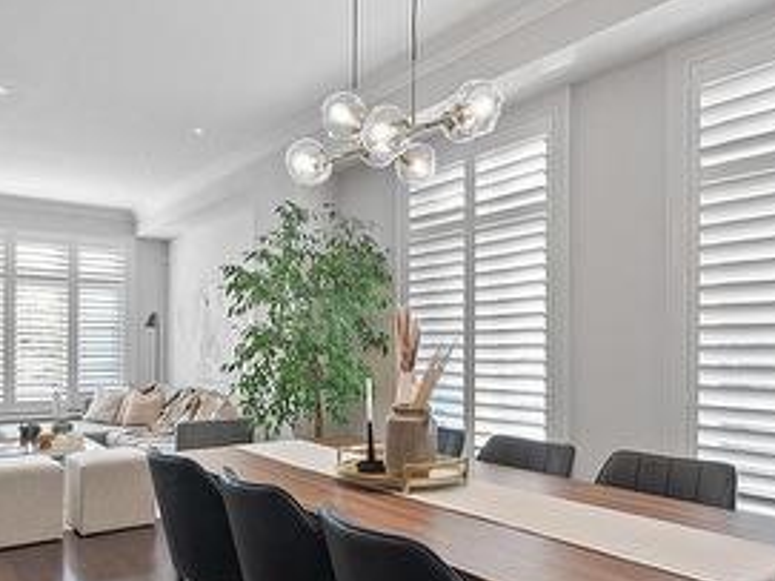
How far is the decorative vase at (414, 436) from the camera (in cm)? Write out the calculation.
Edge pixels: (398, 405), (398, 475)
Actual span ≈ 23.6 cm
Span in pixels = 475 − 405 = 70 px
Focal length ≈ 700 px
Distance from the camera = focal length × actual span ÷ span in pixels = 700 × 23.6 ÷ 70 = 236.0 cm
